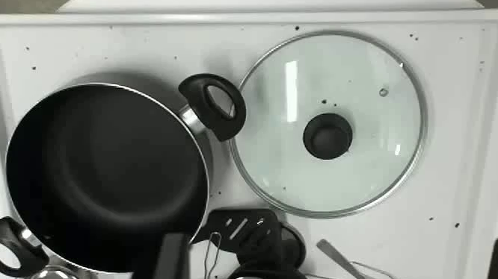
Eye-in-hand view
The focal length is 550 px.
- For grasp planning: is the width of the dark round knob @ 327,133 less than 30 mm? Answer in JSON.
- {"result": false}
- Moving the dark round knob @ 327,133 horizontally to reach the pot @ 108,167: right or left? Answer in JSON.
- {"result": "left"}
